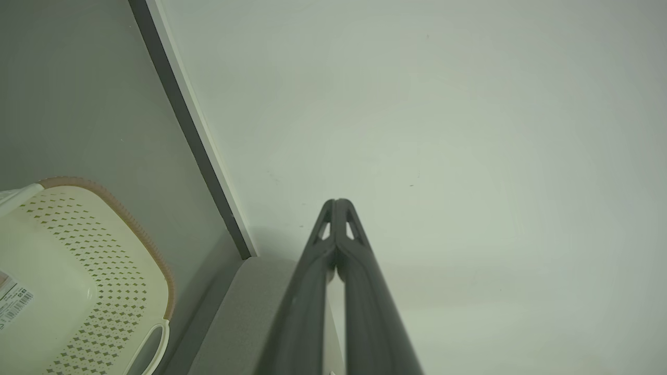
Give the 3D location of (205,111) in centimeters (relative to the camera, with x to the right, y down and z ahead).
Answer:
(-32.3, -21.5, 59.3)

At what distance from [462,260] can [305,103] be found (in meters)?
0.689

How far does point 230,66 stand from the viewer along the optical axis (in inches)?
21.12

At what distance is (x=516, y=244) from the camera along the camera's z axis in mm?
760

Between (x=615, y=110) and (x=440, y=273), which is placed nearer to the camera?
(x=615, y=110)

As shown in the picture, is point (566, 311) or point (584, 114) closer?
point (584, 114)

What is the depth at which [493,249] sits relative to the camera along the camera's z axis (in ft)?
2.577

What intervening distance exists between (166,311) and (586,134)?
0.965m

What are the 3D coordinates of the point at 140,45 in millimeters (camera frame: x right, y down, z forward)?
(-427, -333, 505)

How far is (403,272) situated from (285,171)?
1.732 ft

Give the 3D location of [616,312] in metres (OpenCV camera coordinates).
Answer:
(0.974, 0.399, 0.825)

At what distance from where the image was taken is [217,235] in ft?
2.541

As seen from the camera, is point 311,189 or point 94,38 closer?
point 94,38

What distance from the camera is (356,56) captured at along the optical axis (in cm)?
51.9

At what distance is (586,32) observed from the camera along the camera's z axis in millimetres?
462

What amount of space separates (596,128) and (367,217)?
0.592 m

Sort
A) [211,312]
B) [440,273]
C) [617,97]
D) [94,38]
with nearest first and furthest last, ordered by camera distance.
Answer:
1. [94,38]
2. [617,97]
3. [211,312]
4. [440,273]

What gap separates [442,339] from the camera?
99.5cm

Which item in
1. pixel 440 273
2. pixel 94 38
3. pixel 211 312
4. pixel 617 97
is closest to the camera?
pixel 94 38

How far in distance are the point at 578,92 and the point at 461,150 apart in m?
0.265

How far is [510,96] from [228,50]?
0.620 meters

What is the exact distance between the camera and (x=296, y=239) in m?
0.810

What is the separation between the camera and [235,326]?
2.018 feet
